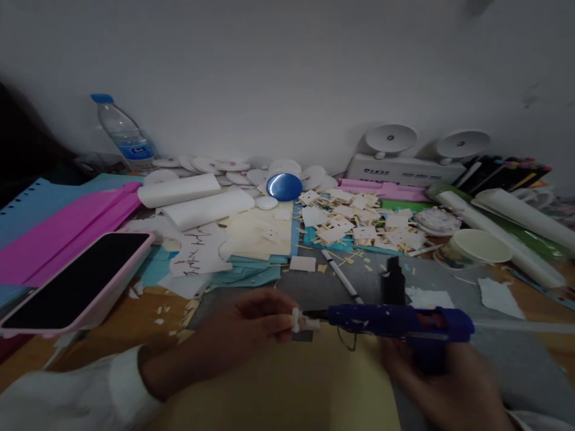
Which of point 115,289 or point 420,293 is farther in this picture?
point 420,293

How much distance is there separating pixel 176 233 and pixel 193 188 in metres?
0.136

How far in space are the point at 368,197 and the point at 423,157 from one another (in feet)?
0.597

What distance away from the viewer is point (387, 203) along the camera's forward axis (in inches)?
17.29

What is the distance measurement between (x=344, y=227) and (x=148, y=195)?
39.4 centimetres

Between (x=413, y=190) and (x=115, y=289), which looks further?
(x=413, y=190)

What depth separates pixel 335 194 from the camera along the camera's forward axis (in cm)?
39.7

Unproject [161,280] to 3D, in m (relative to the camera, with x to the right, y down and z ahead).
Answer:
(-0.191, 0.132, 0.293)

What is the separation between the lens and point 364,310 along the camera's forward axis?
0.512 ft

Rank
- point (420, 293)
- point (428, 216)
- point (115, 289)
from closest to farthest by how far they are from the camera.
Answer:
point (115, 289) < point (420, 293) < point (428, 216)

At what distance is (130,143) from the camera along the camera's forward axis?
1.445ft

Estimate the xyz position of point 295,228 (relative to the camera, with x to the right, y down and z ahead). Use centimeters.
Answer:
(1.7, 3.3, 37.3)

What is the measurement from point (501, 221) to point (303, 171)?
41.2cm

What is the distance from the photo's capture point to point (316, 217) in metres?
0.369

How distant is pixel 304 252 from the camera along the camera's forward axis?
13.16 inches

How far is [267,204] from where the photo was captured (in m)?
0.417

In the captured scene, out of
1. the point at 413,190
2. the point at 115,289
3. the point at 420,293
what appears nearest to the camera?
the point at 115,289

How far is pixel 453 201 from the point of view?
362 millimetres

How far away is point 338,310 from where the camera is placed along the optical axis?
0.164 m

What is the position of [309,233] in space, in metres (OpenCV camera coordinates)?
(0.042, 0.044, 0.356)

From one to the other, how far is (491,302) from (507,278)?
0.257ft

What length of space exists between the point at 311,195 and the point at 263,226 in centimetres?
14.5
